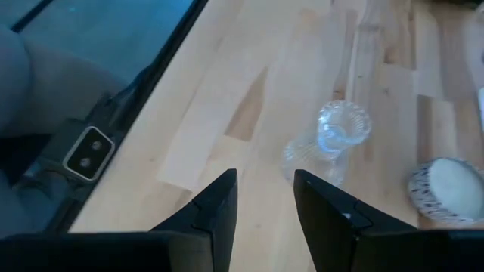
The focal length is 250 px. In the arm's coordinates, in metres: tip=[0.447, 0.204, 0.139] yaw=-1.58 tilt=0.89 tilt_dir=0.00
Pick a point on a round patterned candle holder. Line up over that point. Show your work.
Round patterned candle holder: at (446, 186)
Going straight down, the gripper lands at: (259, 231)
Error right in the picture: about 0.173 m
Error up in the picture: about 0.036 m
Picture right, in the arm's axes = (cos(yaw), sin(yaw)) = (cos(-1.58), sin(-1.58)) = (-0.009, -1.000)
Picture up, in the arm's axes = (-sin(yaw), cos(yaw)) = (1.000, -0.009)
Move = error right * picture right + error up * picture up = 0.173 * (-0.009, -1.000) + 0.036 * (1.000, -0.009) = (0.034, -0.173) m
Target = tip + move = (0.447, 0.204) + (0.034, -0.173) = (0.481, 0.031) m
Length of the move = sqrt(0.034^2 + (-0.173)^2) = 0.176 m
Lined up to begin with (within 0.02 m)? 0.176 >= 0.02, so no
